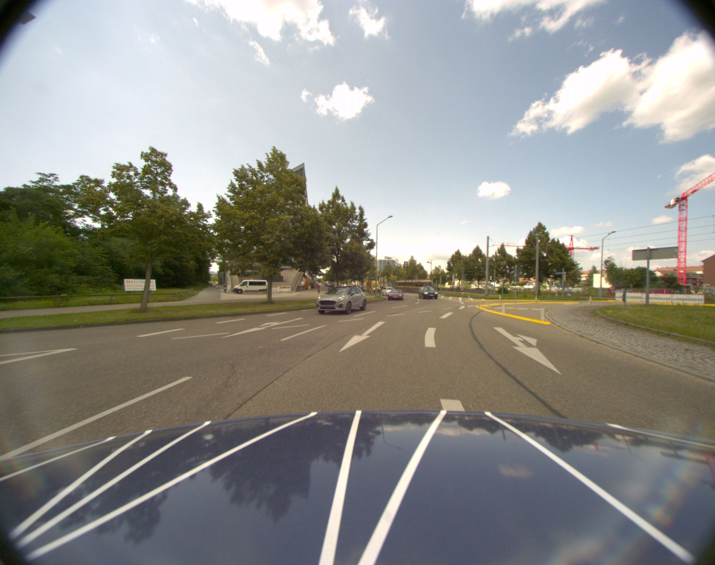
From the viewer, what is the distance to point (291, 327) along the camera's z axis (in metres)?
9.94

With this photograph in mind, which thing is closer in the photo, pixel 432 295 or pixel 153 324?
pixel 153 324

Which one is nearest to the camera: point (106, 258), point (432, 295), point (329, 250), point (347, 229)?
point (329, 250)

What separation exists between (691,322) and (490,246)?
27.2 metres

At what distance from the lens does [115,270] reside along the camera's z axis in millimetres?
37834

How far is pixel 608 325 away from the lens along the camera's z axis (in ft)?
31.7

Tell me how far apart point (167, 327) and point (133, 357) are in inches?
197

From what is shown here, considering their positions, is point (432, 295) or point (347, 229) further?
point (432, 295)

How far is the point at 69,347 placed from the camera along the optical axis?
6892mm

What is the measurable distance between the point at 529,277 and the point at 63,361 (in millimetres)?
64861

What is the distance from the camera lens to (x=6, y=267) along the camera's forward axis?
57.1 ft

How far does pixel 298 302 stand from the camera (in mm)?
25396

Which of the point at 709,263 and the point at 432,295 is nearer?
the point at 432,295

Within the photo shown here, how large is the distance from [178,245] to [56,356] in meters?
9.62

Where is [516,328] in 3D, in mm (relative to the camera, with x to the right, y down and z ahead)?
(6032, 1633, 9599)

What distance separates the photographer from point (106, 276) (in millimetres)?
32367

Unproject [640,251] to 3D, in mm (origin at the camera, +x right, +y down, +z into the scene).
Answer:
(19690, -2386, 17534)

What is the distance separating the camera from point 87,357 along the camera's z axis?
5.92m

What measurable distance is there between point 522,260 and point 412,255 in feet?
73.1

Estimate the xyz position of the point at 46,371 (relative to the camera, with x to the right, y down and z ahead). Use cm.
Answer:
(-619, 171, 498)

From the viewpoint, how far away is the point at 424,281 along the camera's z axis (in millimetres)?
66712

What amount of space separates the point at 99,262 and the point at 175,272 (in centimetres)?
2874

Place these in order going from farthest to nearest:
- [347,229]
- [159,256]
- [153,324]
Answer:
[347,229]
[159,256]
[153,324]
